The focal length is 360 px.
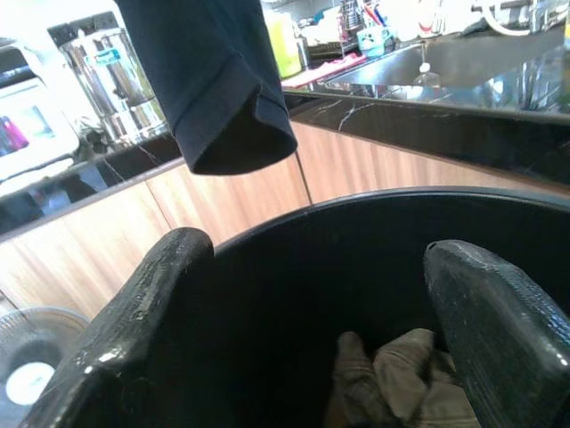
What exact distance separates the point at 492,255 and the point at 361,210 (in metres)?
0.186

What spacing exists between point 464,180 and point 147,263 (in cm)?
66.1

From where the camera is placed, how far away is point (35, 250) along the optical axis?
1.261 metres

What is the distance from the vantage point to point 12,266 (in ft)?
4.118

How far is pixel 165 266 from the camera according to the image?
0.244 feet

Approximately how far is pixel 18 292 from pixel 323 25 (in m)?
1.586

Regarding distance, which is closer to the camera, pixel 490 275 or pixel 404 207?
pixel 490 275

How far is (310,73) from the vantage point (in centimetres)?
136.4

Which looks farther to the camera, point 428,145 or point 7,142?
point 7,142

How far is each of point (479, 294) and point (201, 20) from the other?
22.2cm

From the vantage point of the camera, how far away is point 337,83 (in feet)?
3.456

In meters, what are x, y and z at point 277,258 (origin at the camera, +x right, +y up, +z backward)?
(-0.008, -0.034, -0.281)

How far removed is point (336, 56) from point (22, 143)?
126.4 centimetres

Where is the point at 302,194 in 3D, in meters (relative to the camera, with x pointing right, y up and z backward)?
(0.060, 0.082, -1.500)

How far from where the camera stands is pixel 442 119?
62.0 cm

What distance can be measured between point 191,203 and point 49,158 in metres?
0.586

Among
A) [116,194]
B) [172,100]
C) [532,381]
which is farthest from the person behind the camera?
[116,194]

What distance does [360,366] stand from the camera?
28.8 centimetres

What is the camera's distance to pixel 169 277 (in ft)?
0.236

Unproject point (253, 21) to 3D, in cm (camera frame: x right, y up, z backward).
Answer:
(-2.6, 14.5, -26.8)

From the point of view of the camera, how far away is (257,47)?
26.9 cm

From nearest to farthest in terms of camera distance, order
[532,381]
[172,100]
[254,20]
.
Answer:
[532,381]
[172,100]
[254,20]

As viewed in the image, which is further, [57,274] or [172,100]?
[57,274]
